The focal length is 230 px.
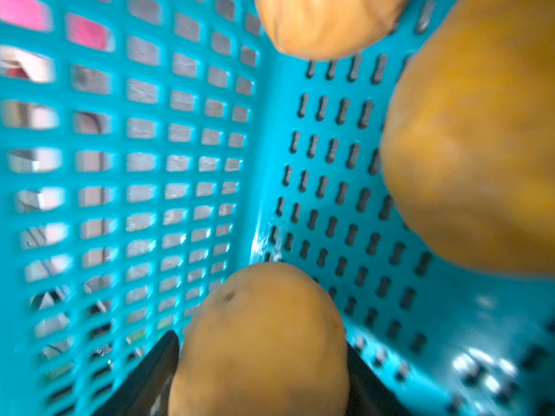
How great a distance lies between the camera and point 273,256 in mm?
125

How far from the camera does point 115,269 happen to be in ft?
0.27

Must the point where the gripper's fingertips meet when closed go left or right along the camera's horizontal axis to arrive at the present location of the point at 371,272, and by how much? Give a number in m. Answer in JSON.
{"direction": "right", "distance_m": 0.047}

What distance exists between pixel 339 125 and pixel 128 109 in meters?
0.08

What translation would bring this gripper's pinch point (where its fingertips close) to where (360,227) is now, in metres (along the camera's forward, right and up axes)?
(0.006, 0.042, 0.043)

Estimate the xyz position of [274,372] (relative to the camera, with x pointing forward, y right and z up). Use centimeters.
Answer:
(6.3, -0.1, -4.2)

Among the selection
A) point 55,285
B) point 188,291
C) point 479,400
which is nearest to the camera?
point 55,285

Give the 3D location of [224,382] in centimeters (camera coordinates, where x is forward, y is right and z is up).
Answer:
(6.2, -1.5, -4.4)

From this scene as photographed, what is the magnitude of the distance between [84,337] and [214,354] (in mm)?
56

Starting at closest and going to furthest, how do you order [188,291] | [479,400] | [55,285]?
[55,285] → [479,400] → [188,291]

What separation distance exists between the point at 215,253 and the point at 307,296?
0.217 feet

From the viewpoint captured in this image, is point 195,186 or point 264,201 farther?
point 264,201

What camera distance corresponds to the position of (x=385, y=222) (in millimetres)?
96

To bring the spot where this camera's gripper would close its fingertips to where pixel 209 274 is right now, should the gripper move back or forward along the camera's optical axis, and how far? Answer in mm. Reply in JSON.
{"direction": "forward", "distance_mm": 28}

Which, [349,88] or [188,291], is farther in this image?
[188,291]

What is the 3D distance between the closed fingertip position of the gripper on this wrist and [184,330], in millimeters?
47

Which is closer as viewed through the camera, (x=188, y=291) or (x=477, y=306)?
(x=477, y=306)

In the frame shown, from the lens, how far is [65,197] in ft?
0.21

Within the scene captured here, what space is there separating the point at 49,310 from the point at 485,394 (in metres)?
0.15

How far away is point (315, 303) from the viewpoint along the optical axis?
76 mm

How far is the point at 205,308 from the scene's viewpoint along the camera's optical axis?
77 mm

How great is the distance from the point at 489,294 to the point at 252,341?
3.15 inches

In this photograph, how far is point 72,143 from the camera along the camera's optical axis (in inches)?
2.44

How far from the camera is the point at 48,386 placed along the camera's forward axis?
7.5 centimetres

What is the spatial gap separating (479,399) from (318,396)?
0.224 ft

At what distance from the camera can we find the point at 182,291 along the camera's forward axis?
112 mm

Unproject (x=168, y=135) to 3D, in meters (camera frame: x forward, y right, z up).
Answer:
(0.083, -0.041, 0.025)
